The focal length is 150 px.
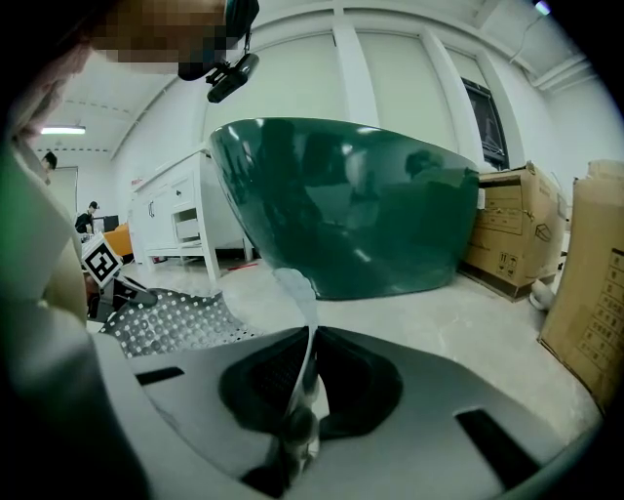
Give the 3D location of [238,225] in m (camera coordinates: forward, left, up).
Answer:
(1.056, 0.579, 0.213)

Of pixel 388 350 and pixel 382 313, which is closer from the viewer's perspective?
pixel 388 350

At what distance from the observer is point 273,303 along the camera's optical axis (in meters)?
0.540

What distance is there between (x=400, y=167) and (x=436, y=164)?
13.7 cm

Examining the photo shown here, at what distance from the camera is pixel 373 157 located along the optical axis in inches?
12.62

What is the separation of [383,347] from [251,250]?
126.6 centimetres

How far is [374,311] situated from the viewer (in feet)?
1.480

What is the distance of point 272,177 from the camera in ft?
1.123

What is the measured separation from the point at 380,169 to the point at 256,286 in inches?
27.31

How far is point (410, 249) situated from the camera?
42.5 cm

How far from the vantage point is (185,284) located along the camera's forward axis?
2.329ft

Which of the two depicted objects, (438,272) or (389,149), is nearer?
(389,149)

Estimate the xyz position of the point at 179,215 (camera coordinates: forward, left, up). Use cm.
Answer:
(74.8, 86.7, 24.3)

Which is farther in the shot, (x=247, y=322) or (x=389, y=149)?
(x=247, y=322)

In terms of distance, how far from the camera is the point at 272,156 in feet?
1.052

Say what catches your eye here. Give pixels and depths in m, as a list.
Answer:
- bathtub (350, 205): 0.371 m

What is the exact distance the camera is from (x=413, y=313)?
0.405 m

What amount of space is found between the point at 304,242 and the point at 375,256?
0.738 ft
